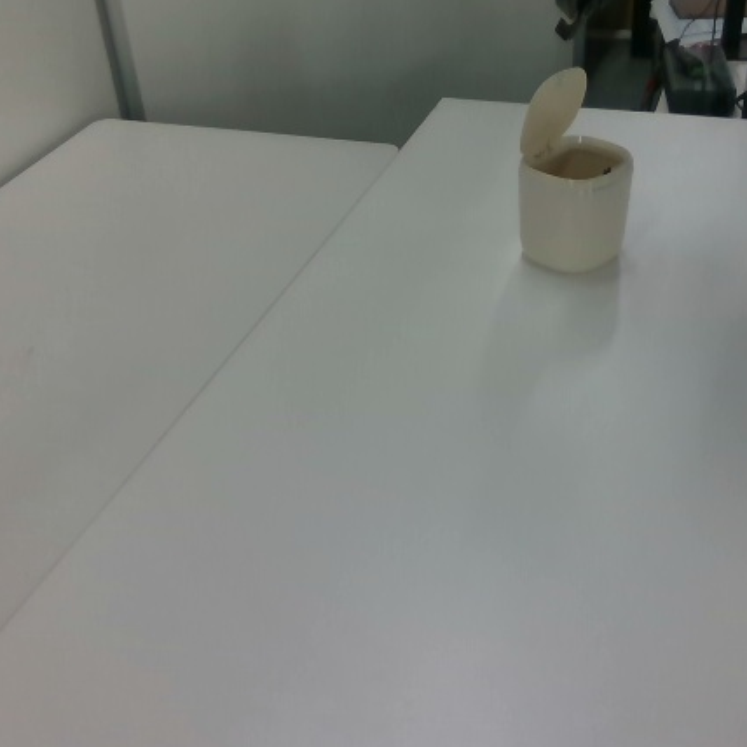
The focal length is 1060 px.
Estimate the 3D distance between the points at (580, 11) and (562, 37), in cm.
4.6
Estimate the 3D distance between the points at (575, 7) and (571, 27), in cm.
5.4
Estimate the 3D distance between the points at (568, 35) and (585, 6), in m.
0.06
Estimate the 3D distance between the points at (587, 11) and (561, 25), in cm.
3.6
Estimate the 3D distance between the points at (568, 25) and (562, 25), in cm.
0.8
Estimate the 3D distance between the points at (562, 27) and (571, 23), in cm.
1.3
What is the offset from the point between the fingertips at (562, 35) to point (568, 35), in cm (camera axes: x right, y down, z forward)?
0.4, 0.4, -1.3
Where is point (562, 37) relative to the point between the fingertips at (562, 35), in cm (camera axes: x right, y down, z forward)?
-0.2, 0.7, -1.4
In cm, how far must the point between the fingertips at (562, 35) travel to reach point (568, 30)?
2.1
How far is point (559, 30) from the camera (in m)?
1.31
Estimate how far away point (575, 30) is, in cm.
131.2
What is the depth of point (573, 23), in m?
1.30
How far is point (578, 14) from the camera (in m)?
1.28
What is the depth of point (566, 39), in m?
1.32
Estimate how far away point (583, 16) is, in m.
1.29
